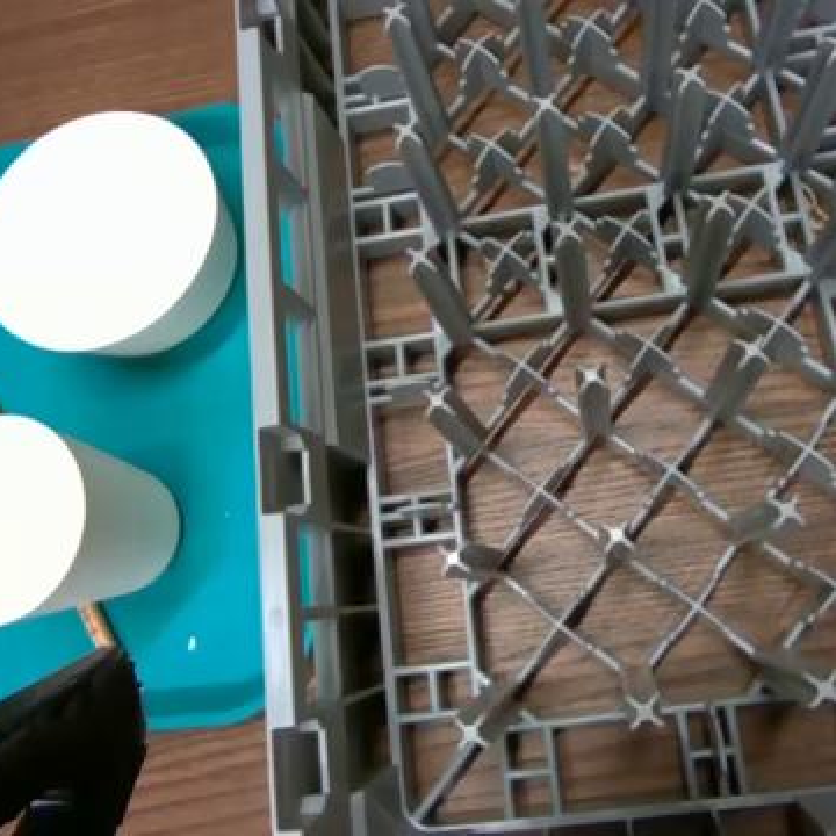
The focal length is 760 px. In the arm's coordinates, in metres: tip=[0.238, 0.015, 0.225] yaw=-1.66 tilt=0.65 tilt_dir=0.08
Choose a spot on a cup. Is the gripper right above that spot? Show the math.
Cup: pixel (17, 523)
Going straight down, the gripper lands at: (569, 614)
Error right in the image ≈ -0.202 m
Error up in the image ≈ 0.032 m
Image right, in the arm's axes = (cos(yaw), sin(yaw)) = (cos(-1.66), sin(-1.66)) = (-0.089, -0.996)
Image up, in the arm's axes = (-sin(yaw), cos(yaw)) = (0.996, -0.089)
Move = error right * image right + error up * image up = -0.202 * (-0.089, -0.996) + 0.032 * (0.996, -0.089) = (0.050, 0.198) m
New position = tip + move = (0.238, 0.015) + (0.050, 0.198) = (0.288, 0.213) m
Distance to move = sqrt(0.050^2 + 0.198^2) = 0.204 m
Lined up (within 0.02 m)? 0.204 >= 0.02, so no
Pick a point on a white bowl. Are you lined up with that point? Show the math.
White bowl: pixel (103, 231)
Going straight down, the gripper lands at: (569, 614)
Error right in the image ≈ -0.212 m
Error up in the image ≈ 0.170 m
Image right, in the arm's axes = (cos(yaw), sin(yaw)) = (cos(-1.66), sin(-1.66)) = (-0.089, -0.996)
Image up, in the arm's axes = (-sin(yaw), cos(yaw)) = (0.996, -0.089)
Move = error right * image right + error up * image up = -0.212 * (-0.089, -0.996) + 0.170 * (0.996, -0.089) = (0.188, 0.196) m
New position = tip + move = (0.238, 0.015) + (0.188, 0.196) = (0.426, 0.211) m
Distance to move = sqrt(0.188^2 + 0.196^2) = 0.272 m
Lined up (within 0.02 m)? 0.272 >= 0.02, so no
